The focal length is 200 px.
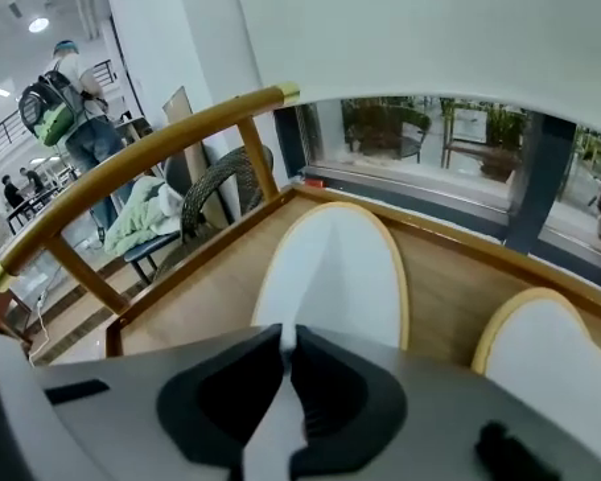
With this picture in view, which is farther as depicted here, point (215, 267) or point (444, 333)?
point (215, 267)

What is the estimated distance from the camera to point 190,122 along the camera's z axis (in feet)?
0.51

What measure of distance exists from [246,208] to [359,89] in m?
0.55

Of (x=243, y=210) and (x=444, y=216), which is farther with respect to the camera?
(x=243, y=210)

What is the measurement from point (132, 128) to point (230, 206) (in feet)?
4.04

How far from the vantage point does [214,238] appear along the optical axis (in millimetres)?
220

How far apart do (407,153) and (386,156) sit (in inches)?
3.94

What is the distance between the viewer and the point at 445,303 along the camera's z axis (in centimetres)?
12.1

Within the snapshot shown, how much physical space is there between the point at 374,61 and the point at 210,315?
1.934 feet

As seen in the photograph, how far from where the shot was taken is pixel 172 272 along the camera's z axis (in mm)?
196

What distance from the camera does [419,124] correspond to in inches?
24.02

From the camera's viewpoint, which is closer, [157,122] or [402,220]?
[402,220]

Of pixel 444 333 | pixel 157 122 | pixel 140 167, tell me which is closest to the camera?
pixel 444 333

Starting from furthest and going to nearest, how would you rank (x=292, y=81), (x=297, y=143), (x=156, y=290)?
(x=297, y=143) → (x=292, y=81) → (x=156, y=290)

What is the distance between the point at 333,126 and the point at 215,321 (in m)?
1.00

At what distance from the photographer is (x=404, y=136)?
68.7 cm

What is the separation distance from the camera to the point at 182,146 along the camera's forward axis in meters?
0.16

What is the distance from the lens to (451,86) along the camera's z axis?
289mm

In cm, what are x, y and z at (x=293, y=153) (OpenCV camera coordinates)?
(-2.9, -41.8, 90.9)

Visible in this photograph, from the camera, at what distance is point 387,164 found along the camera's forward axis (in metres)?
0.80

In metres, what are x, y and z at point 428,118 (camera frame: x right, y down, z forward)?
(0.460, -0.423, 0.570)

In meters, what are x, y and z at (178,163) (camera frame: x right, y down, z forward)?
(-0.495, -0.313, 0.696)

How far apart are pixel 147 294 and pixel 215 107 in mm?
212
